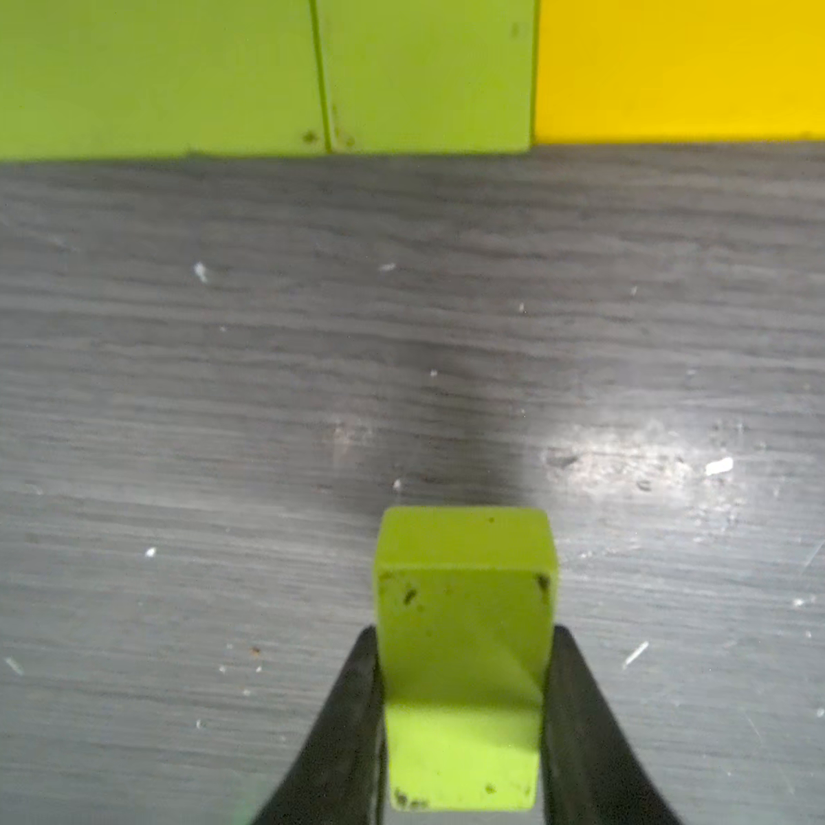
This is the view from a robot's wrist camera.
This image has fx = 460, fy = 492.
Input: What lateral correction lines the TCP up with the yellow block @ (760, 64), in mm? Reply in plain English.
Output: Roughly 42 mm to the right for the yellow block @ (760, 64).
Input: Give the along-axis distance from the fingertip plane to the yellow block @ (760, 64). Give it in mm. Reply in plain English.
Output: About 13 mm.
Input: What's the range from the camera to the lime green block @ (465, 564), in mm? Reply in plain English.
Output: It's 72 mm away.
